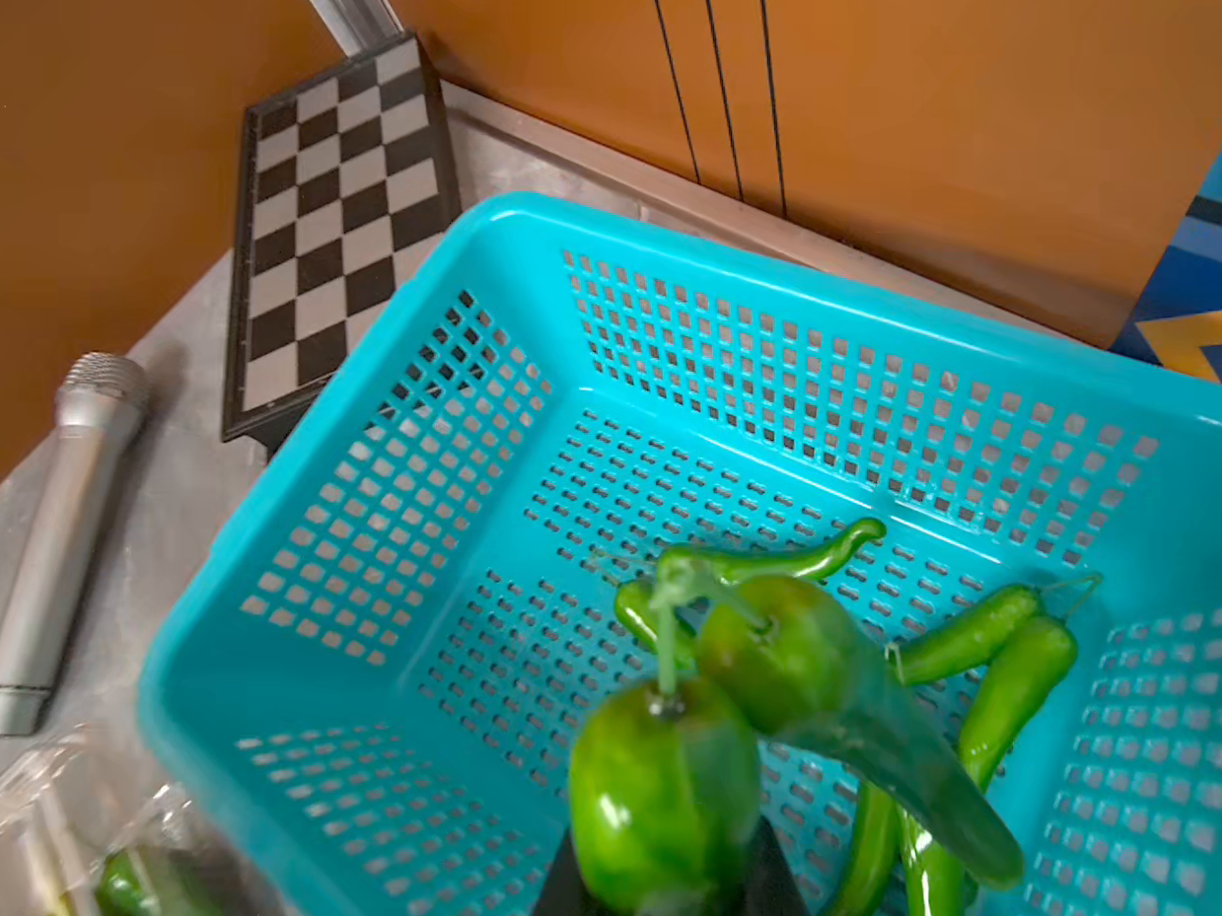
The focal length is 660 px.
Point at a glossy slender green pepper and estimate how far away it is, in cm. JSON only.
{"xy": [666, 762], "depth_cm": 7.2}
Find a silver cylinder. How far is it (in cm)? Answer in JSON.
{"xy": [107, 387], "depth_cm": 44.3}
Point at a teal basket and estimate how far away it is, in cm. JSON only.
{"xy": [613, 387], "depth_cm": 37.3}
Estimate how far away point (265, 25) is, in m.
0.527
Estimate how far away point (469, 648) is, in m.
0.341
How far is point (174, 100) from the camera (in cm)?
50.2
